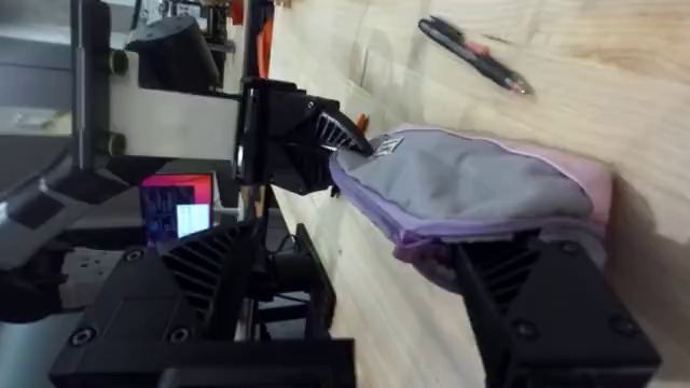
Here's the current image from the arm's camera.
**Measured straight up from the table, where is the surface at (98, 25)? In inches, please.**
10.2 inches

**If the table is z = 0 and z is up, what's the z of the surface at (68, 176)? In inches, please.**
12.3 inches

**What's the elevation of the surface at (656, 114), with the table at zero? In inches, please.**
0.0 inches

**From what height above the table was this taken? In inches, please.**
8.0 inches

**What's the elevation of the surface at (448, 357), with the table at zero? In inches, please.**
0.0 inches

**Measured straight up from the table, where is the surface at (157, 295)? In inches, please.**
8.2 inches

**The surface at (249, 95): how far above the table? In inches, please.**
5.8 inches

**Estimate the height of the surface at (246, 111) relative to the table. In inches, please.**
5.9 inches

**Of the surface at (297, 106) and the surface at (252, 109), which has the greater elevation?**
The surface at (252, 109)

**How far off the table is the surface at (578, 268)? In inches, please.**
4.3 inches

